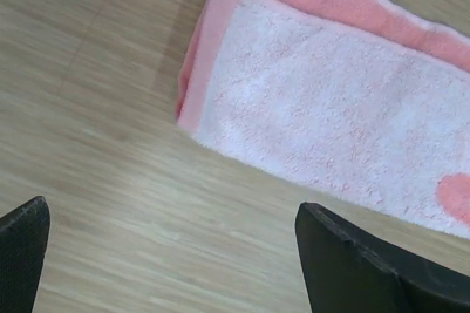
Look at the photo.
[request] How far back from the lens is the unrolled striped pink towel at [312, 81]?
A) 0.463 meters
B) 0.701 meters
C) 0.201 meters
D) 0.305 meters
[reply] D
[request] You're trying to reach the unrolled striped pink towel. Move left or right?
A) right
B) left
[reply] A
